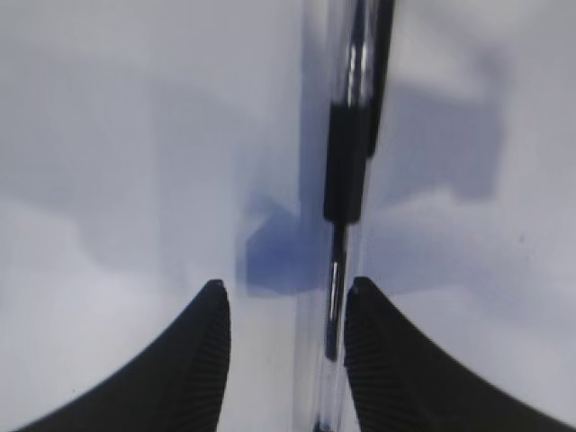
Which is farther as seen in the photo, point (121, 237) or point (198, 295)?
point (121, 237)

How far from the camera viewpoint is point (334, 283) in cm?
13.2

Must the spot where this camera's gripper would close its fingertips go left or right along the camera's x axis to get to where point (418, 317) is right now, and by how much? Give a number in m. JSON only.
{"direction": "right", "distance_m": 0.041}

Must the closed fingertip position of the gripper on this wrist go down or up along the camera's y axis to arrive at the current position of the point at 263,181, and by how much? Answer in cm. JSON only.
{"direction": "up", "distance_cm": 3.0}

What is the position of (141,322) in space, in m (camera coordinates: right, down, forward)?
(-0.046, 0.039, 0.138)

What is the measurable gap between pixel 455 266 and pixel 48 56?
0.399 ft

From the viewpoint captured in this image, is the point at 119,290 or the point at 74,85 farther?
the point at 119,290

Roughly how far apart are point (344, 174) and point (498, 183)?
4.2 centimetres

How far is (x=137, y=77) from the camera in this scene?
109mm

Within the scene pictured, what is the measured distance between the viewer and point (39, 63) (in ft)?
0.353

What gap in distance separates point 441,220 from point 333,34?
5.9cm

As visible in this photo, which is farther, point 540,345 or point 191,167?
point 540,345

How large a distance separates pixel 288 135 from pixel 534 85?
61 mm

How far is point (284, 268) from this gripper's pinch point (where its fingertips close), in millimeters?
10

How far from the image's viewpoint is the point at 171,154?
11.7 centimetres

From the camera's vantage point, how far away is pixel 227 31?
0.341 ft

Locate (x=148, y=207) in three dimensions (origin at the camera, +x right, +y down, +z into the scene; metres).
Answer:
(-0.039, 0.003, 0.123)

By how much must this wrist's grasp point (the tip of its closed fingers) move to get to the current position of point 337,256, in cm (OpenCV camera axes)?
(1.5, -0.8, 0.8)

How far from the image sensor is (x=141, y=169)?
0.389 ft

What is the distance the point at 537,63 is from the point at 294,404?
125 mm

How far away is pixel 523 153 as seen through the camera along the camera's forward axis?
0.116 meters

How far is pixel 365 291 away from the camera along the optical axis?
0.107 metres

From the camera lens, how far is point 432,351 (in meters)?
0.082

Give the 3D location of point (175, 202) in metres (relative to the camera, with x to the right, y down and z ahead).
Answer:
(-0.031, 0.001, 0.122)

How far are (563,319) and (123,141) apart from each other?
0.456ft
